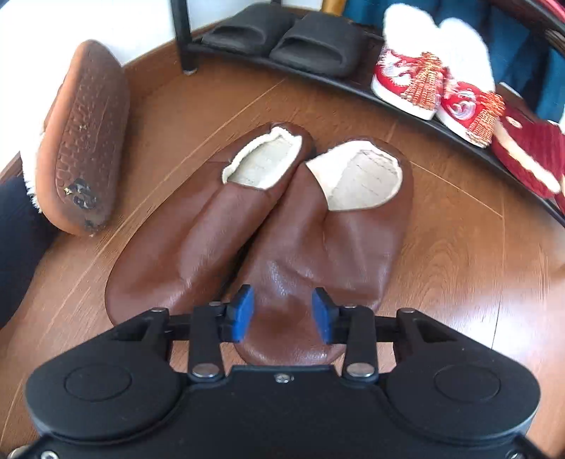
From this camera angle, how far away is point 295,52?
30.1cm

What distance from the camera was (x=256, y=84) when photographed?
42.4 cm

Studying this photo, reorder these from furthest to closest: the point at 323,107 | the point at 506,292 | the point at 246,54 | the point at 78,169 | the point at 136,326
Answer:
the point at 323,107 > the point at 246,54 > the point at 506,292 > the point at 78,169 > the point at 136,326

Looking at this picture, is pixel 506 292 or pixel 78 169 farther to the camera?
pixel 506 292

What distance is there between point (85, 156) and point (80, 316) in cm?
16.5

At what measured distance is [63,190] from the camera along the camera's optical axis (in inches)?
6.87

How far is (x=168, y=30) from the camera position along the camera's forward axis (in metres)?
0.317

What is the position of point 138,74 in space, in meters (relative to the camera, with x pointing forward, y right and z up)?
(0.321, -0.239, 0.259)

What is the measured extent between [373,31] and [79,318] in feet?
2.252

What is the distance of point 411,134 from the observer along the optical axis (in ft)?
1.222

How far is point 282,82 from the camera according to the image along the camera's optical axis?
43.1 centimetres

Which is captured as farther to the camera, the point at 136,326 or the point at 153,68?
the point at 153,68

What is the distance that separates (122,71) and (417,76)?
1.353 ft

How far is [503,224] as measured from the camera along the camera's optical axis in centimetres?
29.3

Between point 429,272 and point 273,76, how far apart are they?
43.2 centimetres

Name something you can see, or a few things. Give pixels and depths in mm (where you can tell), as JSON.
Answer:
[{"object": "brown slippers", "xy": [268, 226]}, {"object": "shoe rack", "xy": [353, 86], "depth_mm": 305}, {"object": "wooden floor", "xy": [459, 282], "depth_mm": 246}]

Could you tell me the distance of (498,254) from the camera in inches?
10.48

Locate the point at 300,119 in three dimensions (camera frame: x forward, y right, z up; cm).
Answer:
(37.0, 2.2, 17.1)
